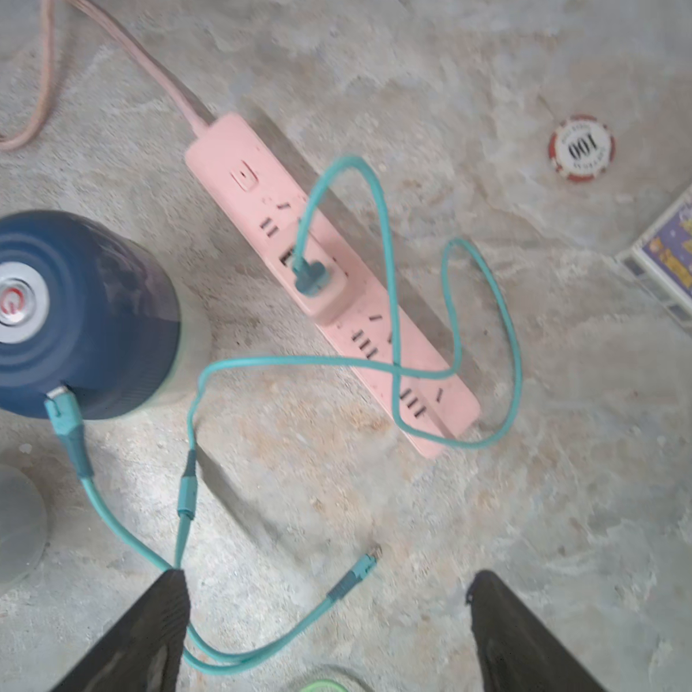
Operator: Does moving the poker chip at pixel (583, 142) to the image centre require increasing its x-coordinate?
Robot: no
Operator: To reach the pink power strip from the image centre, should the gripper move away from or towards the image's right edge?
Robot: away from
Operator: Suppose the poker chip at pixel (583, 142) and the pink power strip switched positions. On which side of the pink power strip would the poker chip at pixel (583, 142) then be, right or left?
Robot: left
